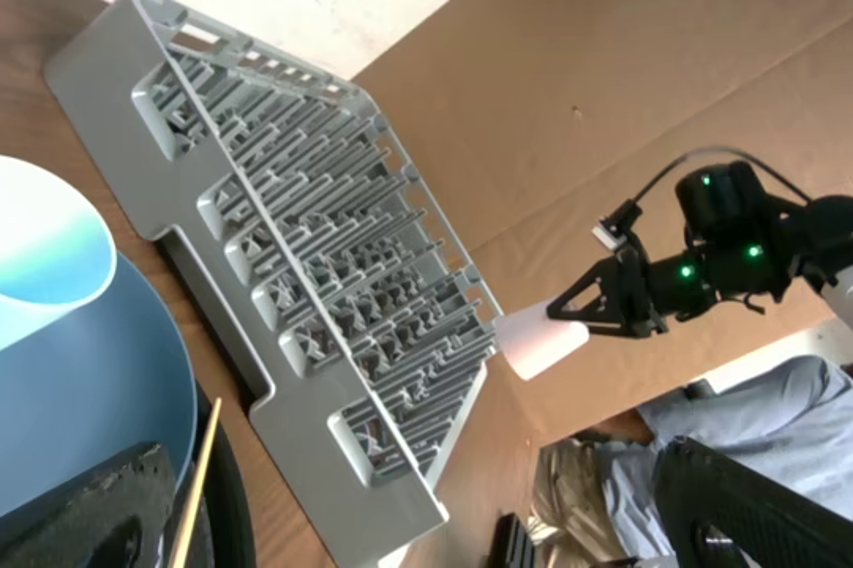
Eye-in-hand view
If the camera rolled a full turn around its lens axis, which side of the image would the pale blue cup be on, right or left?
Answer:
left
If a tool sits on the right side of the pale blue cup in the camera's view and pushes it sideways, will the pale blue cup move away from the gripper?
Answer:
yes
